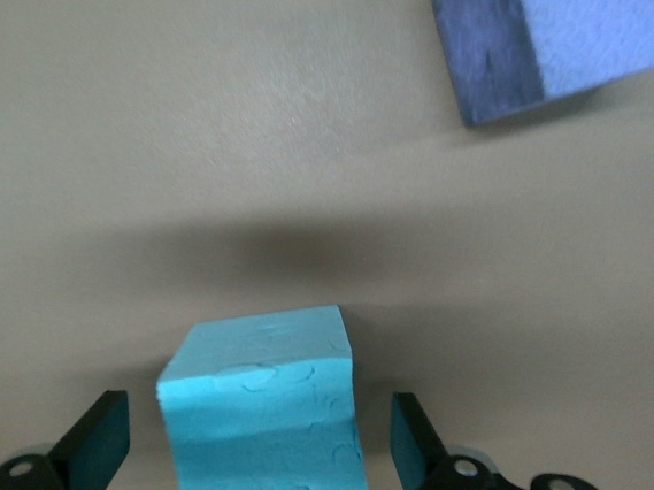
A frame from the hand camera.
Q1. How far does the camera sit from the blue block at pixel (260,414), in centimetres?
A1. 13.5 cm

